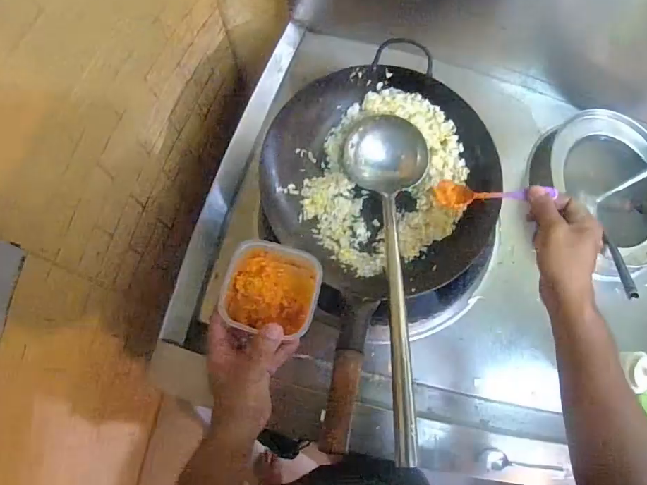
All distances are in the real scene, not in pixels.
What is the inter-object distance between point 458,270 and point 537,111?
412 millimetres

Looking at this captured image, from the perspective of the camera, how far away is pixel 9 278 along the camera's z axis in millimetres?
549

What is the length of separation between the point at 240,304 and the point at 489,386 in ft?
1.390

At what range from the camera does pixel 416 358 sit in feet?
2.185

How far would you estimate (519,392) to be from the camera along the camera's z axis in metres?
0.618

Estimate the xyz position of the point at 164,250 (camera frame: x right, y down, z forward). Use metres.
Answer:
(-0.403, 0.018, 1.055)

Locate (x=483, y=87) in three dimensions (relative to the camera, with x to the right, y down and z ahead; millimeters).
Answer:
(318, -317, 795)

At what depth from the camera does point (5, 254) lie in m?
0.535

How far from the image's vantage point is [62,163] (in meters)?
0.611

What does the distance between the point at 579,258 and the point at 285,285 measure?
0.310 metres

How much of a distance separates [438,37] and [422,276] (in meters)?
0.520

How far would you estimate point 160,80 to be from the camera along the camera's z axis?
0.819m

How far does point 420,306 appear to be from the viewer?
23.46 inches

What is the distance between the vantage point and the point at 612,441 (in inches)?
11.91

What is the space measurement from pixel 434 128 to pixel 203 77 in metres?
0.599

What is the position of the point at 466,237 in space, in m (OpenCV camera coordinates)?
(0.210, -0.008, 0.618)

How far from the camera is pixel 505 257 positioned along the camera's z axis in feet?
2.212
